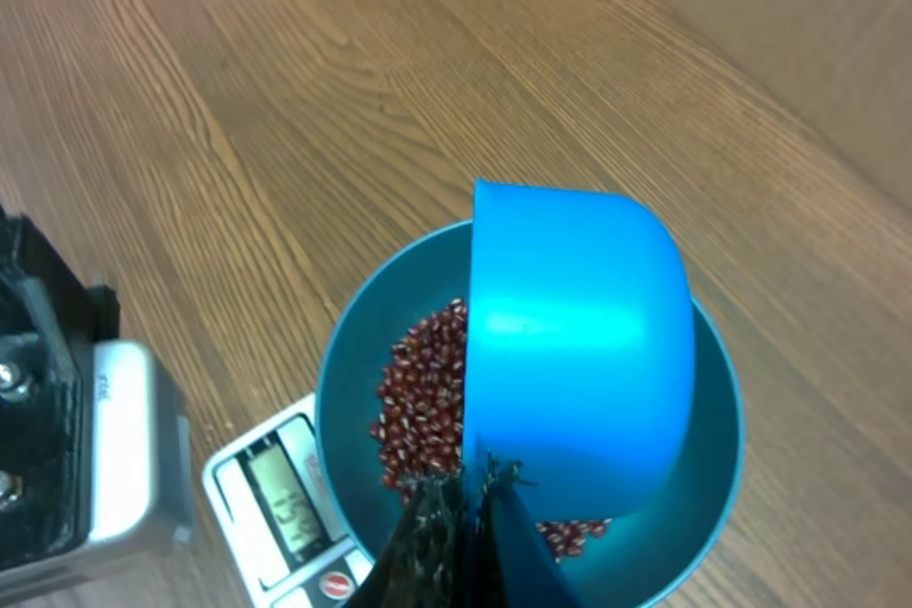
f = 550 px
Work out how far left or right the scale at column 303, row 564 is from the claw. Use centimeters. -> left 8.6 cm
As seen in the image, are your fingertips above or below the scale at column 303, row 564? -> above
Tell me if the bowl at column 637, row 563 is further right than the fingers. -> yep
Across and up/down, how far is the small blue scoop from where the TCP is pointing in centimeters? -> right 1.8 cm / up 2.2 cm
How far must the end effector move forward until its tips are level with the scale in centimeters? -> approx. 11.3 cm
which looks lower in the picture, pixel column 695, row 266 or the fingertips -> the fingertips
